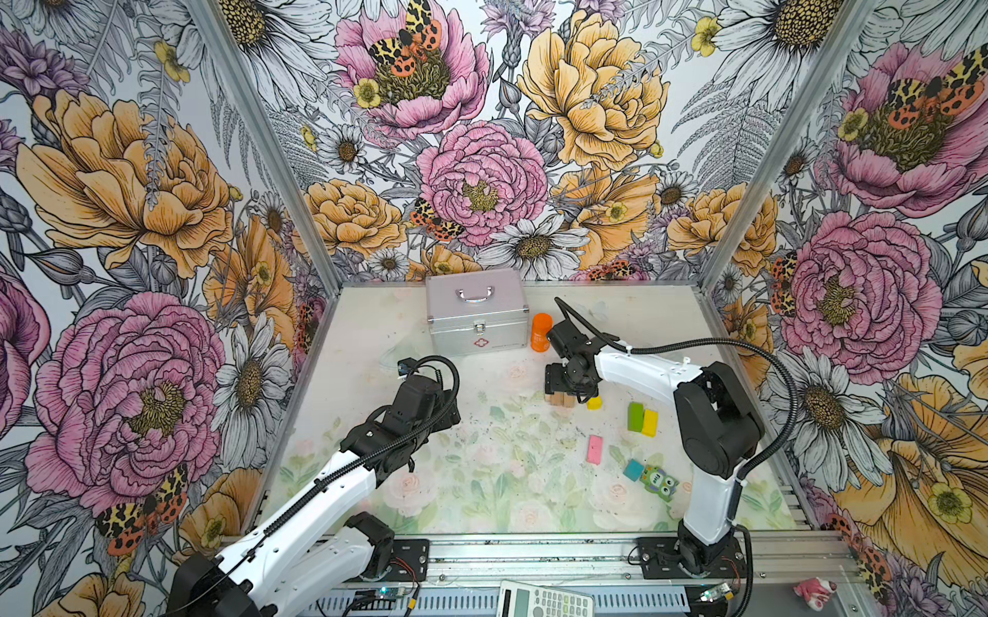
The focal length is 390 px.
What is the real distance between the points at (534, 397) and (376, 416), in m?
0.458
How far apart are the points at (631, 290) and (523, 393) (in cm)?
53.3
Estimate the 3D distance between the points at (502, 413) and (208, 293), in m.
0.658
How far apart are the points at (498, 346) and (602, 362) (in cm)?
43.1
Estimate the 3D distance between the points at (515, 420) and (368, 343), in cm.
47.6
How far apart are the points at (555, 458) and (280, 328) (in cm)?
74.5
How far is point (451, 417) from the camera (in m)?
0.748
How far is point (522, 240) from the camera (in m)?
1.155
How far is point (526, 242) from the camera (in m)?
1.163
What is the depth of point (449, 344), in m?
1.018
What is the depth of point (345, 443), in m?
0.557
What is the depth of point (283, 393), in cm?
100.2
